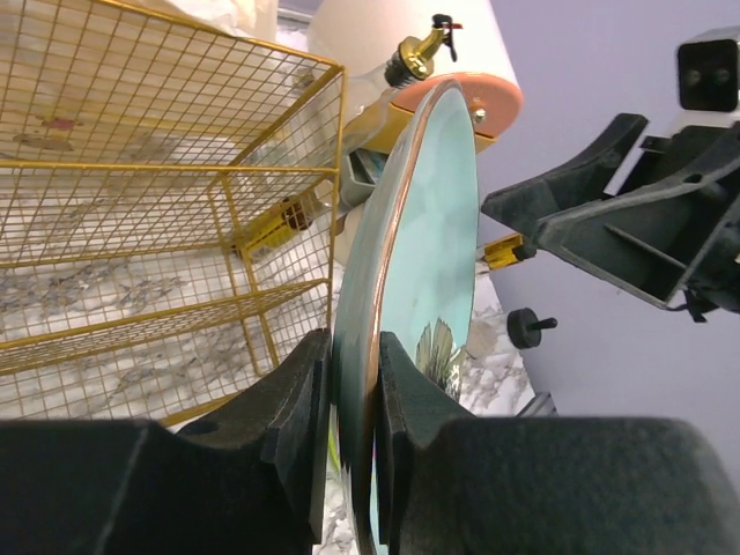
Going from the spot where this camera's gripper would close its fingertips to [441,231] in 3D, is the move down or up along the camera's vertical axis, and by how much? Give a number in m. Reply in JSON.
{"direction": "up", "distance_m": 0.042}

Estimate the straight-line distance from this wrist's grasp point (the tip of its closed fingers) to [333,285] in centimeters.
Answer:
44.3

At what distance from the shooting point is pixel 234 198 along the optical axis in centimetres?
48.6

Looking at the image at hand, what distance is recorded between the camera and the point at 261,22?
0.968 feet

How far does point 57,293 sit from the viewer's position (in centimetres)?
37.9

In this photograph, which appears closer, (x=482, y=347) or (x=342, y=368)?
(x=342, y=368)

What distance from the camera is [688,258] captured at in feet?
0.75

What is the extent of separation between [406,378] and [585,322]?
0.78 meters

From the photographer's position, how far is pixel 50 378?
0.36 meters

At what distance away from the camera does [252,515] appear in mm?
57

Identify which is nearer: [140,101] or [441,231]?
[441,231]

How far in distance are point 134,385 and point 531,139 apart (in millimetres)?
695

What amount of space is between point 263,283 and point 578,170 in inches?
14.01

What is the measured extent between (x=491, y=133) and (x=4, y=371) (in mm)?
574

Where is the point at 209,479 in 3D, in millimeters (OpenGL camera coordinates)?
(-16, -19, -44)

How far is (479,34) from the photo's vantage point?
487mm

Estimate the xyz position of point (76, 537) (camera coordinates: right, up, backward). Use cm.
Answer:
(-1.9, -1.6, -2.9)

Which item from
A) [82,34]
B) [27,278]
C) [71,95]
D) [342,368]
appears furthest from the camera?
[27,278]

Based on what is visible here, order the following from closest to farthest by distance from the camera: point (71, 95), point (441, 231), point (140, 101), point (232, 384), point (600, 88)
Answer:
1. point (441, 231)
2. point (71, 95)
3. point (140, 101)
4. point (232, 384)
5. point (600, 88)

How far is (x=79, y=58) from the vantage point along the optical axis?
10.10 inches

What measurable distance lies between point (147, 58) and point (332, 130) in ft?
0.45

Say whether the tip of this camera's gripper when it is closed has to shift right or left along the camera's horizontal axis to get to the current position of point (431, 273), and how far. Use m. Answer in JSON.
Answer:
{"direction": "right", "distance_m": 0.033}

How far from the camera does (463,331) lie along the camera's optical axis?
235mm

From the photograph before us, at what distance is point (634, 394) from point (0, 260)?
87.6 cm

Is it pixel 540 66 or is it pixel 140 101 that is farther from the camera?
pixel 540 66

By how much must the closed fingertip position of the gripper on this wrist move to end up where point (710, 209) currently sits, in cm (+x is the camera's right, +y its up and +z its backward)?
(17.8, 5.6, -7.9)

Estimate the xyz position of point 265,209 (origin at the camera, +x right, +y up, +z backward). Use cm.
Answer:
(-11.3, 7.6, -47.2)
